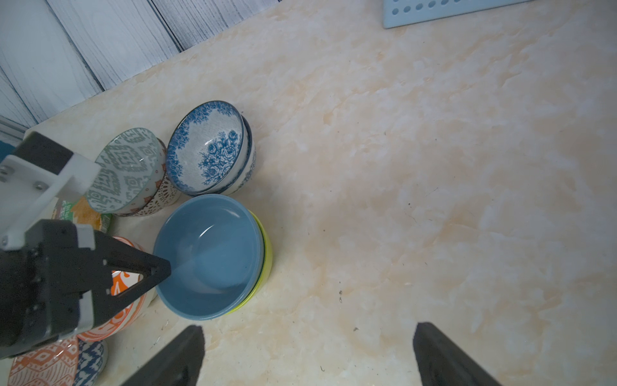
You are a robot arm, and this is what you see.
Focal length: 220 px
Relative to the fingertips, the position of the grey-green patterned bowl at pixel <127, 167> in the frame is higher.
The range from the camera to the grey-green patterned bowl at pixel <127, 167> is 318 millimetres.
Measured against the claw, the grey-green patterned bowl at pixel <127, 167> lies left.
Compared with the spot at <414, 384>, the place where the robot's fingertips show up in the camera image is higher.
